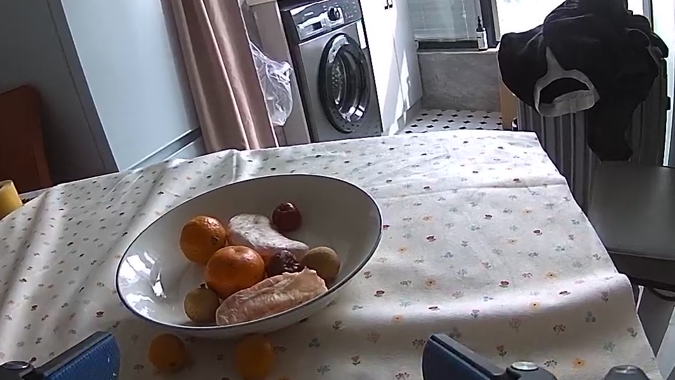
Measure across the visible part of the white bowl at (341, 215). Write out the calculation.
True size: about 20.0 cm
Edge pixels: (120, 299), (380, 216)
Size in the image = sqrt((380 - 120)^2 + (299 - 216)^2) = 273 px
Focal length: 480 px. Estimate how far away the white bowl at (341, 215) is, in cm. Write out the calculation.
Distance = focal length * true size / size in the image = 480 * 20.0 / 273 = 35.2 cm
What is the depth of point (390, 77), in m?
2.40
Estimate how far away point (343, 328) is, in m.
0.30
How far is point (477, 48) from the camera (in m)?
2.49
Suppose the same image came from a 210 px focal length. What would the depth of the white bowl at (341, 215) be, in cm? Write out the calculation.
Distance = focal length * true size / size in the image = 210 * 20.0 / 273 = 15.4 cm
